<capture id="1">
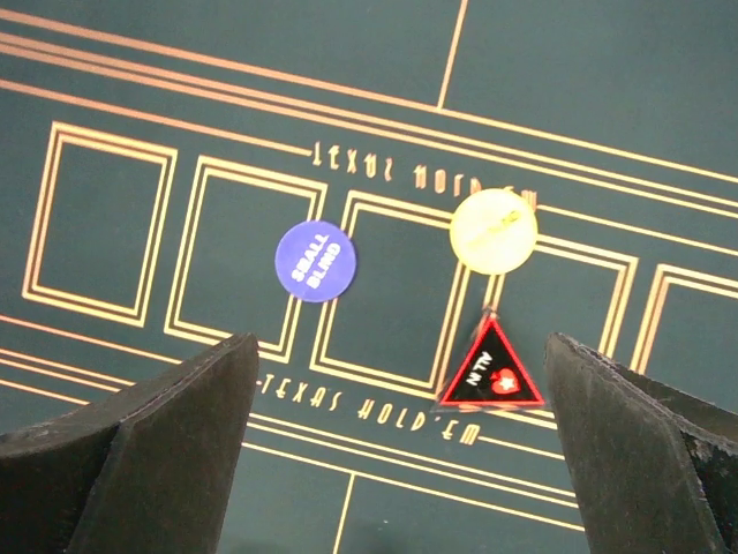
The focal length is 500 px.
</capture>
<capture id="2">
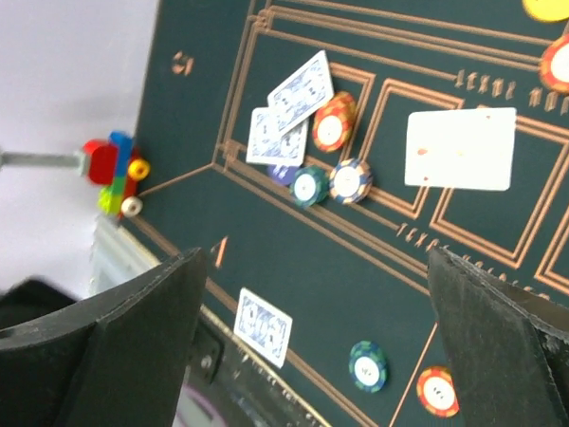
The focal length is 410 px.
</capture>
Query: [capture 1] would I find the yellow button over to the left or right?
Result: right
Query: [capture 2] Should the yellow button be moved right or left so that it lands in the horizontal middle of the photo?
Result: left
